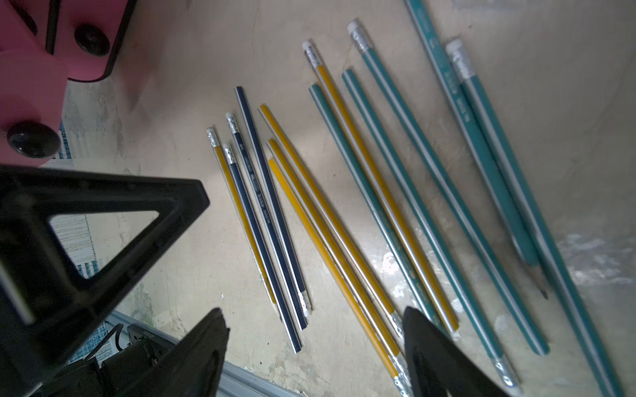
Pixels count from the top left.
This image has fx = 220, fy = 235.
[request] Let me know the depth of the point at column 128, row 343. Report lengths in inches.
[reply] 18
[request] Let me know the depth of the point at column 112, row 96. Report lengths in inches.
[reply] 14
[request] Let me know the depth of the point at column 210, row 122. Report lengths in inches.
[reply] 9
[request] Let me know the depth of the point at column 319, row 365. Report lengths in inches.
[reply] 8
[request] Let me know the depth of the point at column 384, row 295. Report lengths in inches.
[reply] 6
